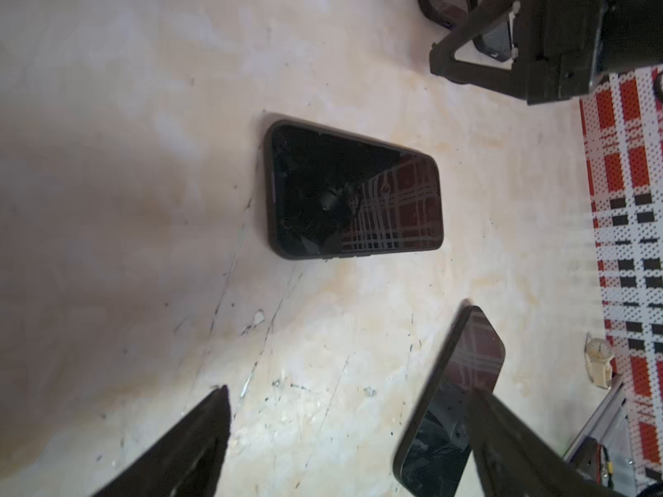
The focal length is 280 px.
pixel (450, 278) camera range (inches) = 9.7
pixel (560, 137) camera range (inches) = 16.6
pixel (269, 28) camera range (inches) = 6.7
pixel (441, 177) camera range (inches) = 9.8
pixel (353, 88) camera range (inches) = 8.0
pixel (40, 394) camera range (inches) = 4.4
